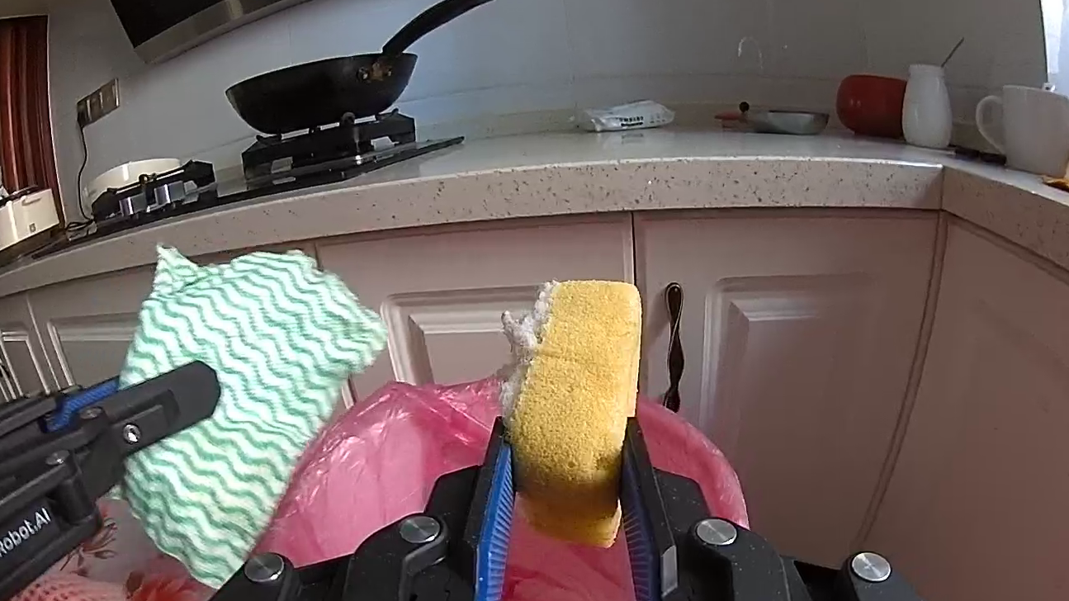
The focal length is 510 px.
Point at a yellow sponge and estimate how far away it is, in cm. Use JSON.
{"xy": [576, 401], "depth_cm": 11.6}
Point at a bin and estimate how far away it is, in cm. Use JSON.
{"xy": [712, 467], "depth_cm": 24.4}
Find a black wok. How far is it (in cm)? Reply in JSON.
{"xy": [320, 92], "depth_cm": 58.1}
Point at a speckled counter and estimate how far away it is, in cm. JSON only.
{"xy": [642, 170], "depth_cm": 36.7}
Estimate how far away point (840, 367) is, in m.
0.45
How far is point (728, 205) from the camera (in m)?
0.37
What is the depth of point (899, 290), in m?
0.41
